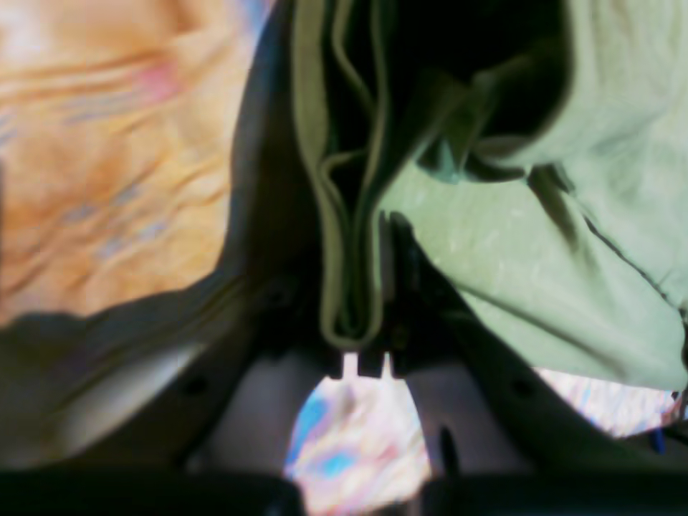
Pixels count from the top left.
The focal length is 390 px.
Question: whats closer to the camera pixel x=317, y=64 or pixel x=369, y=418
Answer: pixel x=317, y=64

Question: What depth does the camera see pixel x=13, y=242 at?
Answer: 7.2 cm

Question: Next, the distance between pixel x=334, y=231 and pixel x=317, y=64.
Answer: 3.8 cm

